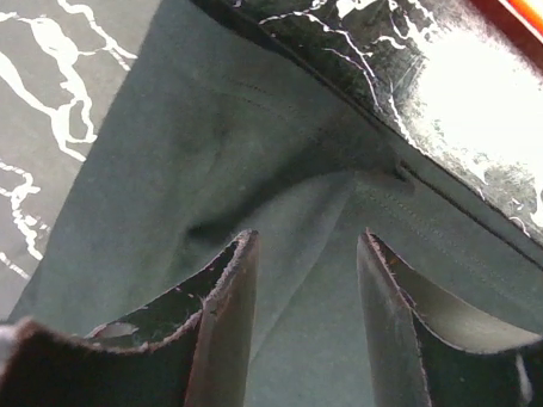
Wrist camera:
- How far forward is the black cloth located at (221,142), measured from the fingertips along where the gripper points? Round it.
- Still 6 cm.
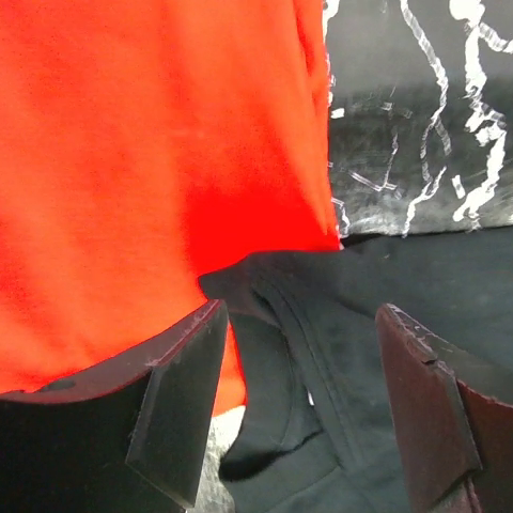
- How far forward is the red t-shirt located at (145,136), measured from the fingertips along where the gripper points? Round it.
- Still 7 cm.
